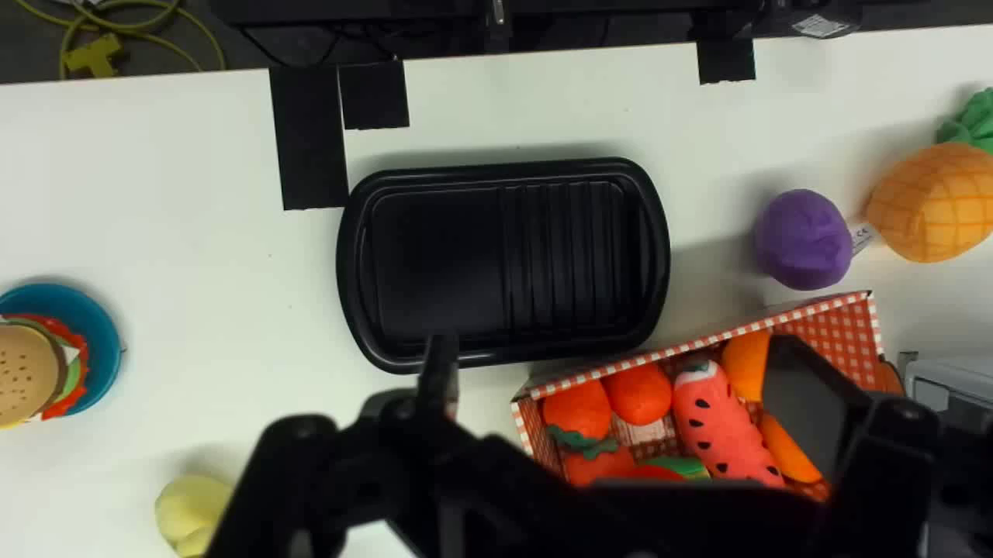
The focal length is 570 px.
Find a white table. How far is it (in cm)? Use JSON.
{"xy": [178, 194], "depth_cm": 42.6}
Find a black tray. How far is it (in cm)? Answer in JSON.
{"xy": [504, 263], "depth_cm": 46.6}
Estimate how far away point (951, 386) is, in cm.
46.9
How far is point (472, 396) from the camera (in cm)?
47.8
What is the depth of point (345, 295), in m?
0.42
